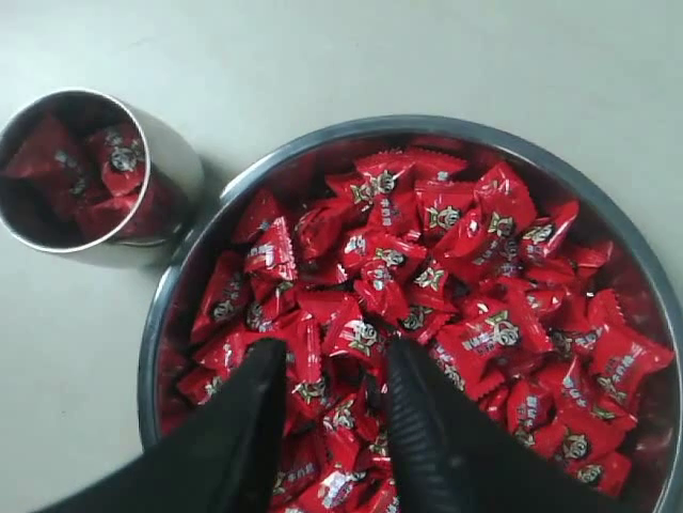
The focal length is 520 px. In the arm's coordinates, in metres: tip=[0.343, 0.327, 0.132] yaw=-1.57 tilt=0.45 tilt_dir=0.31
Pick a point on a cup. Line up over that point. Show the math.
Cup: at (176, 160)
Spot straight below the gripper: (372, 323)
Error right in the image ≈ -0.084 m
Error up in the image ≈ 0.070 m
Image right, in the arm's axes = (cos(yaw), sin(yaw)) = (cos(-1.57), sin(-1.57)) = (0.001, -1.000)
Image up, in the arm's axes = (-sin(yaw), cos(yaw)) = (1.000, 0.001)
Move = error right * image right + error up * image up = -0.084 * (0.001, -1.000) + 0.070 * (1.000, 0.001) = (0.070, 0.084) m
Target = tip + move = (0.343, 0.327) + (0.070, 0.084) = (0.413, 0.411) m
Distance to move = sqrt(0.070^2 + 0.084^2) = 0.109 m
Lined up already (within 0.02 m)? 0.109 >= 0.02, so no
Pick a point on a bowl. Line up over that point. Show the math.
Bowl: at (176, 280)
Spot straight below the gripper: (372, 323)
Error right in the image ≈ -0.088 m
Error up in the image ≈ 0.018 m
Image right, in the arm's axes = (cos(yaw), sin(yaw)) = (cos(-1.57), sin(-1.57)) = (0.001, -1.000)
Image up, in the arm's axes = (-sin(yaw), cos(yaw)) = (1.000, 0.001)
Move = error right * image right + error up * image up = -0.088 * (0.001, -1.000) + 0.018 * (1.000, 0.001) = (0.018, 0.088) m
Target = tip + move = (0.343, 0.327) + (0.018, 0.088) = (0.361, 0.415) m
Distance to move = sqrt(0.018^2 + 0.088^2) = 0.090 m
Lined up already (within 0.02 m)? 0.090 >= 0.02, so no
